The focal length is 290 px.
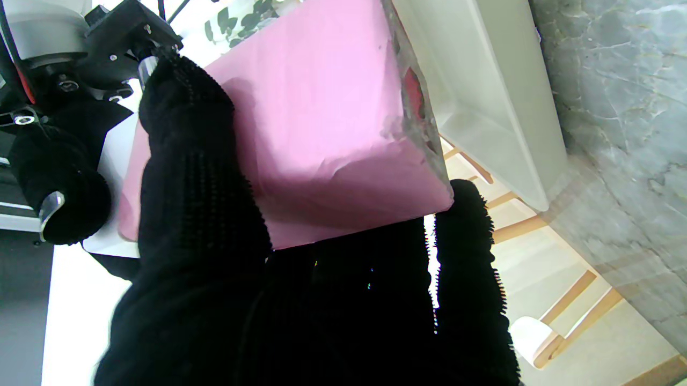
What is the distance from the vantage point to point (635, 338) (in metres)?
0.322

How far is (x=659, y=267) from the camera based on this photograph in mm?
236

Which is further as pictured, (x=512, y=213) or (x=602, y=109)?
(x=512, y=213)

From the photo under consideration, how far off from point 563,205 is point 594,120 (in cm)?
16.7

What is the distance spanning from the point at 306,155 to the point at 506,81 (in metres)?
0.152

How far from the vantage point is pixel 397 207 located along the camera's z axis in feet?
0.293

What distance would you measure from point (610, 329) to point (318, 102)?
0.447m

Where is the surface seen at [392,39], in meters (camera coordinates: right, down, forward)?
(0.015, -0.041, 0.077)

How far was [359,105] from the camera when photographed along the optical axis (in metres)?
0.075

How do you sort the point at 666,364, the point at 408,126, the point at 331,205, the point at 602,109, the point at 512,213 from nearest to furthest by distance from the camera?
1. the point at 408,126
2. the point at 331,205
3. the point at 602,109
4. the point at 666,364
5. the point at 512,213

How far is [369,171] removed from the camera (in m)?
0.076

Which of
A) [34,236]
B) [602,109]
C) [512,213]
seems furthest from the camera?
[34,236]

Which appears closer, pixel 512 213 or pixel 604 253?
pixel 604 253

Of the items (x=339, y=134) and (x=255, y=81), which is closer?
(x=339, y=134)

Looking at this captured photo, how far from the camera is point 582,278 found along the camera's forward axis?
36.9cm

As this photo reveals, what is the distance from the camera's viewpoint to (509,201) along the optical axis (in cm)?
45.0

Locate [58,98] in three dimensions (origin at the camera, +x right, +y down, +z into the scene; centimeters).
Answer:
(-16.5, -5.9, 17.2)

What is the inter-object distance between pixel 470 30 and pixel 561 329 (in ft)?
1.159

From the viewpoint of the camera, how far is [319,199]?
8.7 centimetres

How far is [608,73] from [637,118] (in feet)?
0.101

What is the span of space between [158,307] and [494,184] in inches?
20.04

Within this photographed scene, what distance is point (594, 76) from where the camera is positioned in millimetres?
168

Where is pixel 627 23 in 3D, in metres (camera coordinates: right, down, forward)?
(0.134, -0.080, 0.131)
